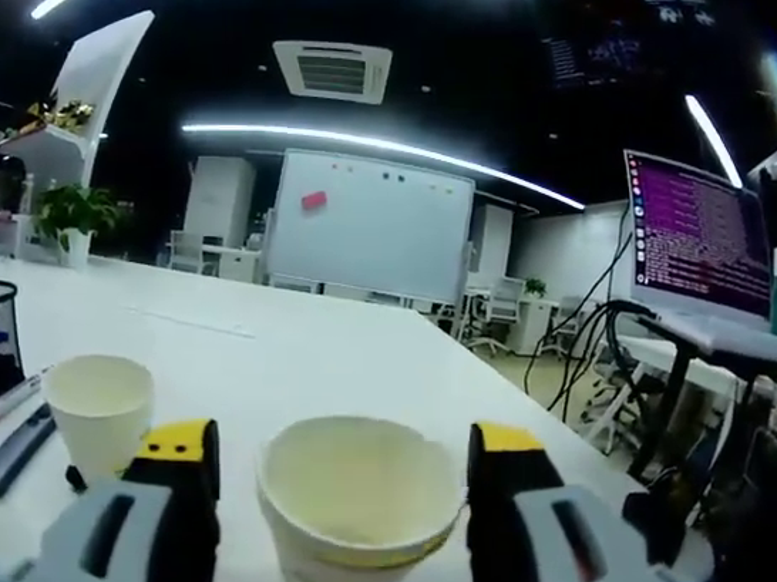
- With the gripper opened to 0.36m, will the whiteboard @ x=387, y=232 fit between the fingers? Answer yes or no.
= no
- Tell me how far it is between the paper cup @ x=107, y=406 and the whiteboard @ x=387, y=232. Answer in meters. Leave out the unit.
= 1.258
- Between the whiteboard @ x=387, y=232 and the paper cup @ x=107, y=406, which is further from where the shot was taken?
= whiteboard
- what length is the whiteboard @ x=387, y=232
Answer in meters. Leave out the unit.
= 0.886
